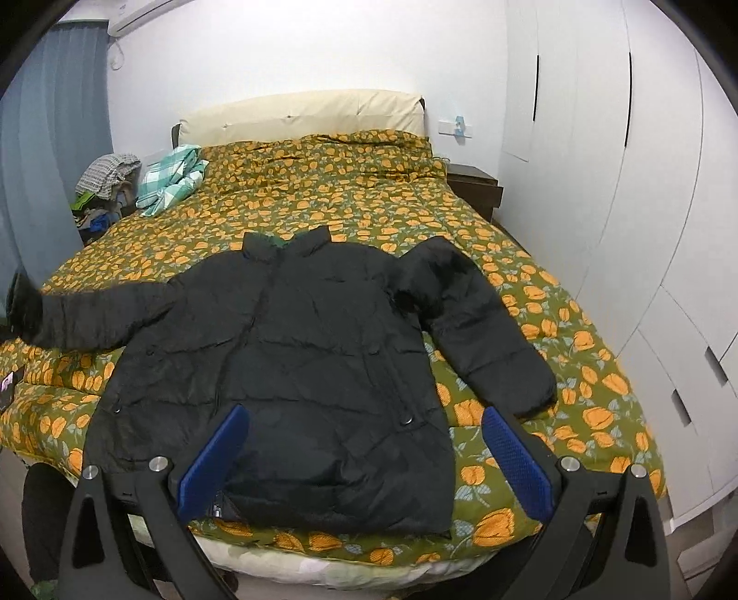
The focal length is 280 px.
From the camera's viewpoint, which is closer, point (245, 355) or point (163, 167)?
point (245, 355)

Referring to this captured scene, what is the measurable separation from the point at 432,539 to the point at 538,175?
5.795ft

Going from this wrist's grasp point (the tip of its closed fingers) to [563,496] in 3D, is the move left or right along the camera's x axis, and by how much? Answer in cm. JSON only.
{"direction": "right", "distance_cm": 5.1}

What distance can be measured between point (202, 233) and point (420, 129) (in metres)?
1.36

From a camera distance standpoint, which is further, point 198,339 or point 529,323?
point 529,323

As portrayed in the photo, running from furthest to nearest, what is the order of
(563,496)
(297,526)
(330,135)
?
1. (330,135)
2. (297,526)
3. (563,496)

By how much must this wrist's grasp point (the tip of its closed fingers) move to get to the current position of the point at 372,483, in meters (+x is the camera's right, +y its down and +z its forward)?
(0.006, 0.099, 0.078)

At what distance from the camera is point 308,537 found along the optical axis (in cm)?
21.3

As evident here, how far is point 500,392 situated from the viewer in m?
0.33

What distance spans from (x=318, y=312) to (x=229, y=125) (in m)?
1.66

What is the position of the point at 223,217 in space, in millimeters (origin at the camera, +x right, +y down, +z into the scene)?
(-516, -372, 903)

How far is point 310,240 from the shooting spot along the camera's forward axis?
60.0cm

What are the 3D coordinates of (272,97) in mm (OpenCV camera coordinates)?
(-554, -1345, 1263)

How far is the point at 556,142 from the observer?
3.372 feet

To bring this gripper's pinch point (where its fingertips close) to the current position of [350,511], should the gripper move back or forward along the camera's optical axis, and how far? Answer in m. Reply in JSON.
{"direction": "forward", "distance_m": 0.067}

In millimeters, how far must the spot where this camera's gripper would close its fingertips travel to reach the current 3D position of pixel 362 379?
191

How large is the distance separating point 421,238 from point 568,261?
3.199 feet

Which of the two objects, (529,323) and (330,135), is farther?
(330,135)

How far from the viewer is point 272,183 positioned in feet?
3.86

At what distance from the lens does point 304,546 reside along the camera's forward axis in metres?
0.21

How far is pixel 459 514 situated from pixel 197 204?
1.38m

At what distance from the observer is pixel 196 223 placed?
2.890 ft

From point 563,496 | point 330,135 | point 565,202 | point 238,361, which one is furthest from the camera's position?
point 330,135

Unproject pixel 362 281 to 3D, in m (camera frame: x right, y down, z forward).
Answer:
(-0.004, -0.066, 0.496)

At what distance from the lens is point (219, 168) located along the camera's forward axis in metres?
1.28

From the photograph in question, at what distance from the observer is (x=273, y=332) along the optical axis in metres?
0.37

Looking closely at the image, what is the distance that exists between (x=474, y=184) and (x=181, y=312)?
5.026 feet
